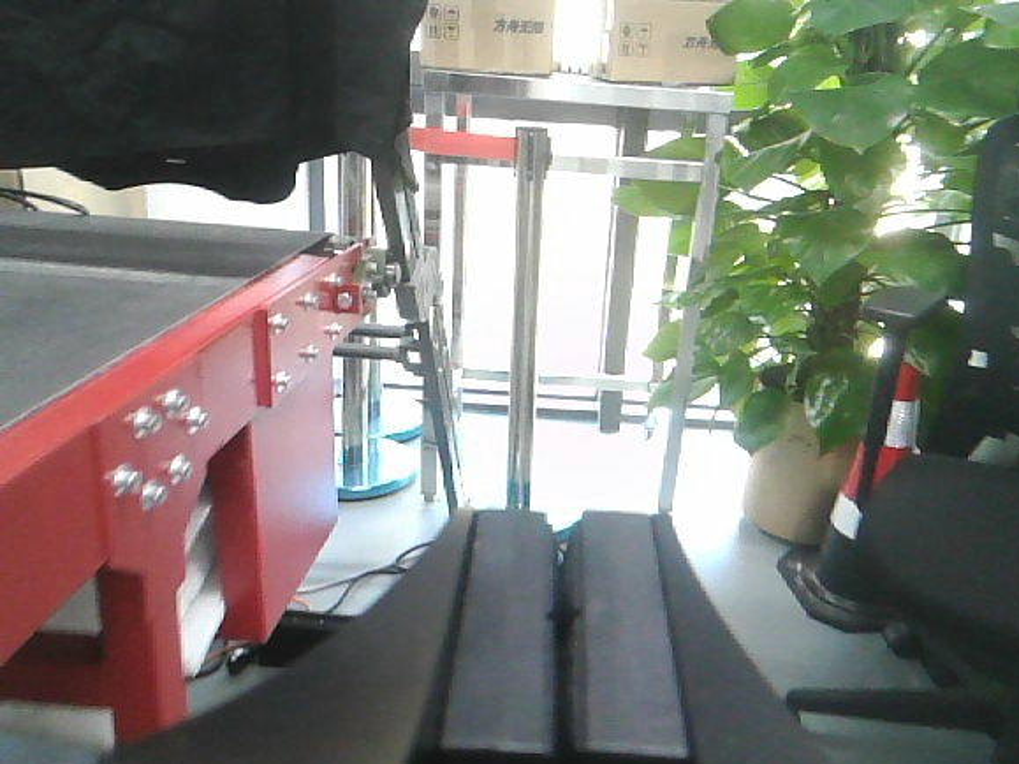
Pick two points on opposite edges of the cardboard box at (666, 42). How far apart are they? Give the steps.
Real size ≈ 21.1 cm
Opposite edges: (604, 42), (713, 42)
Size in the image = 713 - 604 = 109 px
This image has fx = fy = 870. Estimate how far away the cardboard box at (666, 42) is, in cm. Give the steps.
Depth = focal length * real size / size in the image = 870 * 21.1 / 109 = 168.4 cm
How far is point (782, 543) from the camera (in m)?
1.94
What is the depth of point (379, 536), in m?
1.86
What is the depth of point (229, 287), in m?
0.73
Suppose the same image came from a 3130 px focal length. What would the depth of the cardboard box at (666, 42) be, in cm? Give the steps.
Depth = focal length * real size / size in the image = 3130 * 21.1 / 109 = 605.9 cm
